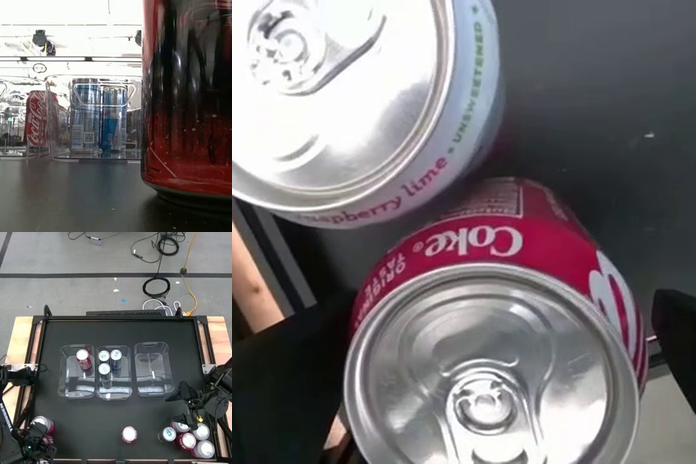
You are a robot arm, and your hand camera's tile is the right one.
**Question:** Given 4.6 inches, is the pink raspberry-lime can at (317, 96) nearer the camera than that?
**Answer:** Yes.

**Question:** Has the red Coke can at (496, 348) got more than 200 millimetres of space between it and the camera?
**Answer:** No.

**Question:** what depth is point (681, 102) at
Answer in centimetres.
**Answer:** 17.3 centimetres.

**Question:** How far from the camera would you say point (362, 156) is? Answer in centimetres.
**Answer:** 7.2 centimetres.

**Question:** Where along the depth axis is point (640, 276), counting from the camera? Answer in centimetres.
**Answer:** 19.1 centimetres.

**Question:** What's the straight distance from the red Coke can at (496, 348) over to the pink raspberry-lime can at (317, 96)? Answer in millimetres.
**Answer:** 54 millimetres.

